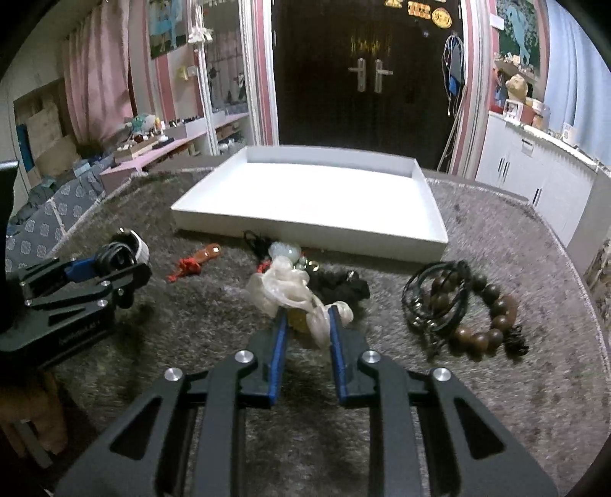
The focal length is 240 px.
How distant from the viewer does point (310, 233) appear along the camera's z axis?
23.8 cm

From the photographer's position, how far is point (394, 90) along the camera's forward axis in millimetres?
1348

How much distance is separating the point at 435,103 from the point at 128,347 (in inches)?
79.21

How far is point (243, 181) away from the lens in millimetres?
385

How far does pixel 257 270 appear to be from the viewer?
23.0 centimetres

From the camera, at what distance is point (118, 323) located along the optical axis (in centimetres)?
17.4

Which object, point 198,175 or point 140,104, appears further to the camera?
point 140,104

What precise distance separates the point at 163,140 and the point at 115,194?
3.736 ft

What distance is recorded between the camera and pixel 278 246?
0.240m

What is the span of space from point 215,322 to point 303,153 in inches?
13.77

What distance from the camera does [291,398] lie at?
0.453 feet

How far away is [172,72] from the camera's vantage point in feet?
4.017

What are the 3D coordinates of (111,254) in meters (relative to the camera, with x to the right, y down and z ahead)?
(-0.159, 0.003, 0.143)

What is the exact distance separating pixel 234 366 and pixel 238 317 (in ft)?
0.409

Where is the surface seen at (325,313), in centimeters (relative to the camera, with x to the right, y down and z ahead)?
(0.9, 3.0, 11.0)

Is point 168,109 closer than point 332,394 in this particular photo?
No

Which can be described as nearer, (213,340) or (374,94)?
(213,340)

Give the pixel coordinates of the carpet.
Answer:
(516,401)
